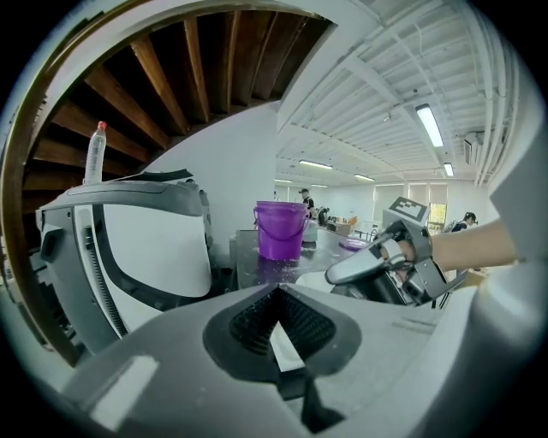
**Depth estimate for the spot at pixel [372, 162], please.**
It's about 312.4 centimetres away.

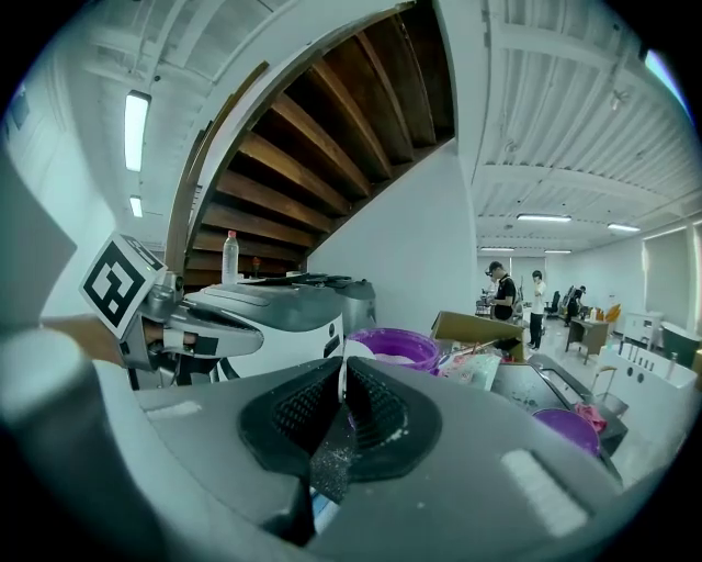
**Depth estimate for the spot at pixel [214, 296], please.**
It's about 48.5 centimetres away.

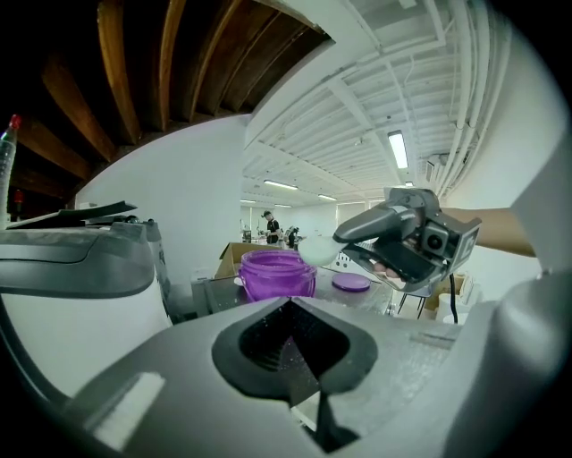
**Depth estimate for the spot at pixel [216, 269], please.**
It's about 138.1 centimetres away.

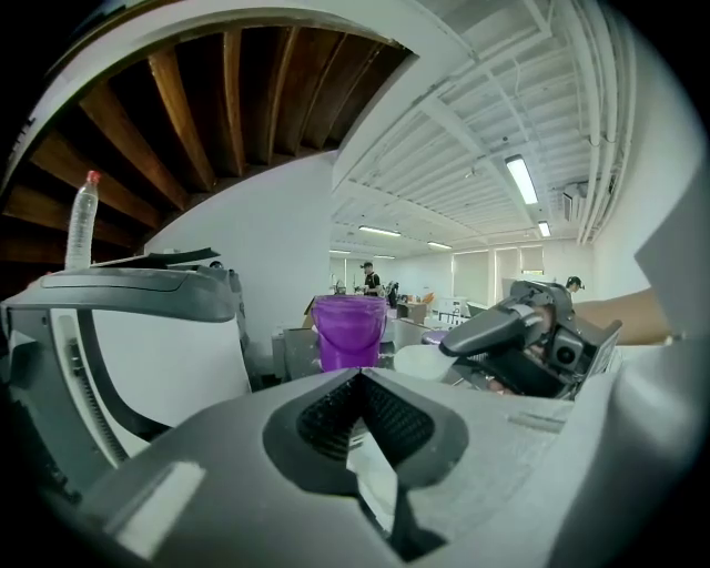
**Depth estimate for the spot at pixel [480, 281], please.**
It's about 441.8 centimetres away.

